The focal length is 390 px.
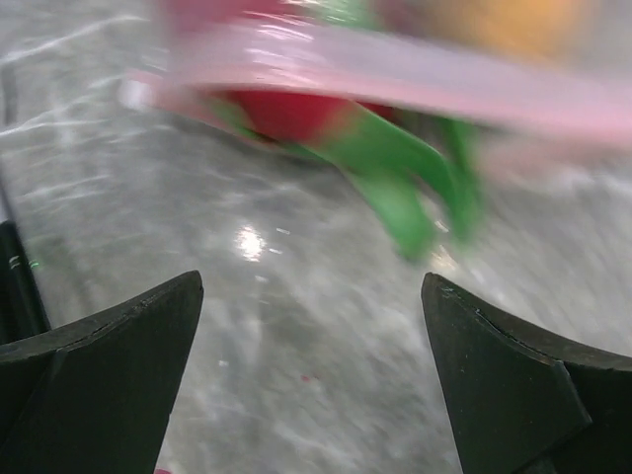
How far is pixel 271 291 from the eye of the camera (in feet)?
0.623

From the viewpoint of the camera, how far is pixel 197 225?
206mm

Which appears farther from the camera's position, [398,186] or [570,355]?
[398,186]

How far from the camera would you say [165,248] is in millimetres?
207

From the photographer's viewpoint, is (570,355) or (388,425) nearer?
(570,355)

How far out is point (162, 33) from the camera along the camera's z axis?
0.789 feet

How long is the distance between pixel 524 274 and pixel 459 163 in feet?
0.190

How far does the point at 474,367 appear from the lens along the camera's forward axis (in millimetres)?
98

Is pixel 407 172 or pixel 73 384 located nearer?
pixel 73 384

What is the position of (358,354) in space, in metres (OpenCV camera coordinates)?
(0.016, 0.054, 0.175)

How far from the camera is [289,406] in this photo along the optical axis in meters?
0.177

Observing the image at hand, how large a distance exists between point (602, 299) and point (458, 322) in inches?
3.65

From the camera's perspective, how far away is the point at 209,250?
202mm

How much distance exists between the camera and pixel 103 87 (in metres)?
0.241

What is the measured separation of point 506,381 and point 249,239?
0.143 meters

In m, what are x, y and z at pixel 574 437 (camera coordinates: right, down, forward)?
(0.040, 0.033, 0.062)

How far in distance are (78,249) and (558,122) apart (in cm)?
25.9

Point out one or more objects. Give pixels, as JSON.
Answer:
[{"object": "pale pink zipper strip", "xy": [395, 74]}, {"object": "dragon fruit", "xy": [286, 111]}]
